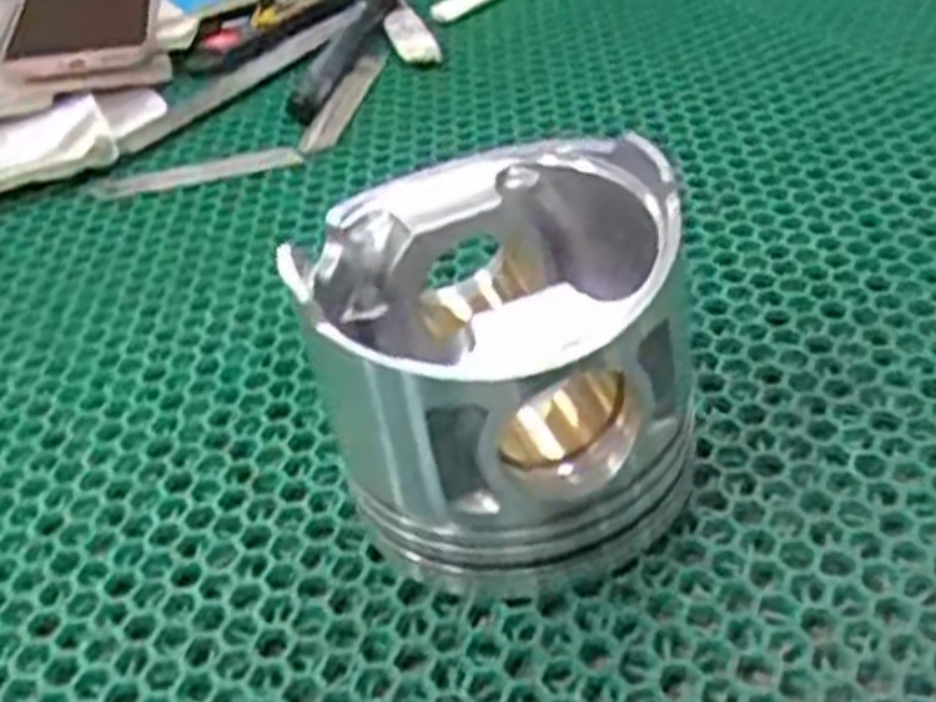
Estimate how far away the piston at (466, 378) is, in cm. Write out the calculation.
Endpoints: (508, 145), (506, 600)
Actual size ~ 14.0 cm
Size in pixels = sqrt((508 - 506)**2 + (600 - 145)**2) = 455 px
Focal length ~ 1160 px
Depth = focal length * actual size / size in pixels = 1160 * 14.0 / 455 = 35.7 cm
